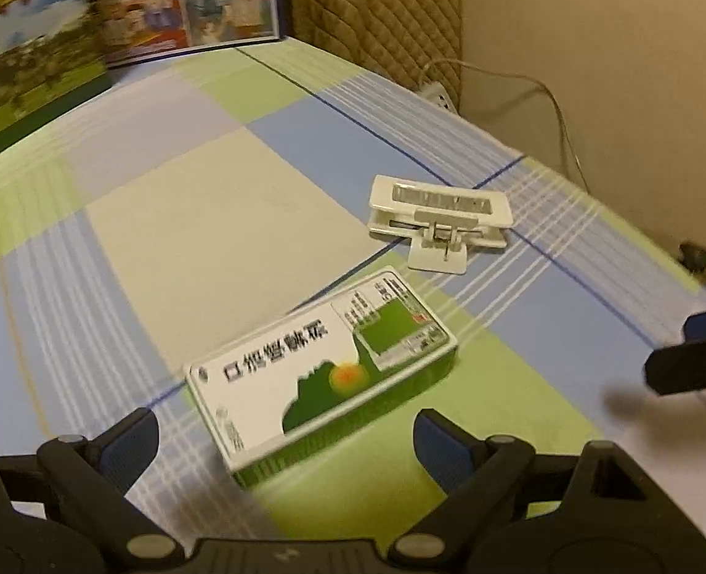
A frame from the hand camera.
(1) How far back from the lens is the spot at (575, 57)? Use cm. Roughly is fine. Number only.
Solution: 63
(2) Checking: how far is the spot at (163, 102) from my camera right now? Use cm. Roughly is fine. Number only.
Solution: 37
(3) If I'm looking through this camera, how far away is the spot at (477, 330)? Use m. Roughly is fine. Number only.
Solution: 0.23
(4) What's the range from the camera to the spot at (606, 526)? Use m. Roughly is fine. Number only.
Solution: 0.06
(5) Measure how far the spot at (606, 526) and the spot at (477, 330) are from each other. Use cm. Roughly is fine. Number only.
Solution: 17
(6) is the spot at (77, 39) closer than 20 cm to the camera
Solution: No
